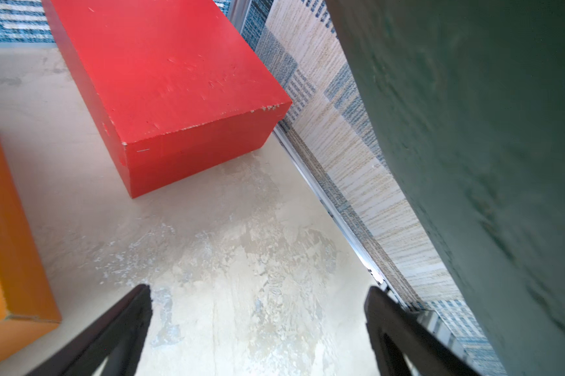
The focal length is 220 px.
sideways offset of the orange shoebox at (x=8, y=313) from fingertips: Left 15 centimetres
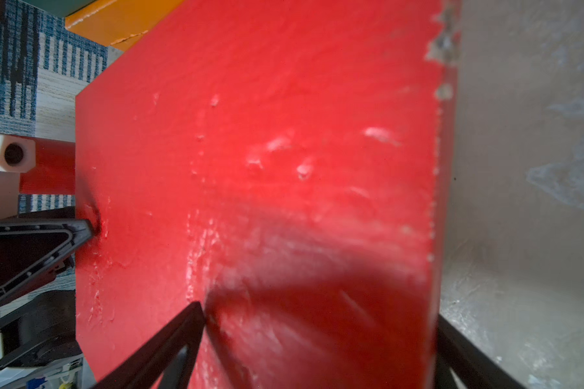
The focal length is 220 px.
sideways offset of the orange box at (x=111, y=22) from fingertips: Left 24 centimetres
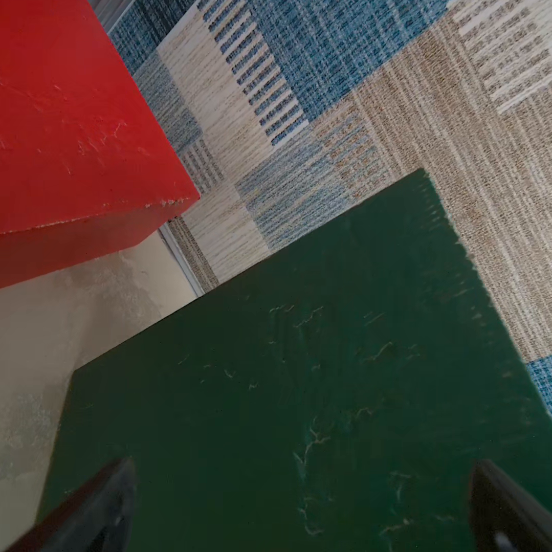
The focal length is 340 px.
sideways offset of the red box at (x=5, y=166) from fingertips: Left 19 centimetres
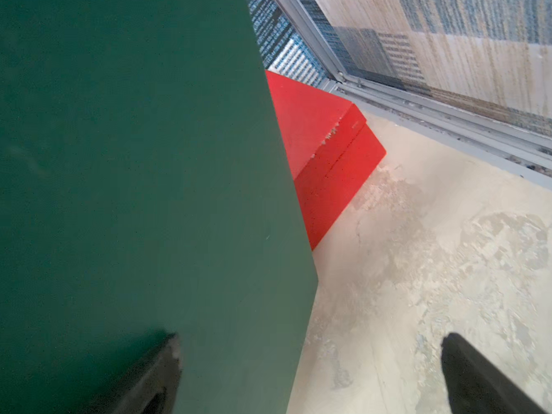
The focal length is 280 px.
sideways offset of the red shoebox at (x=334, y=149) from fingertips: Right 3 centimetres
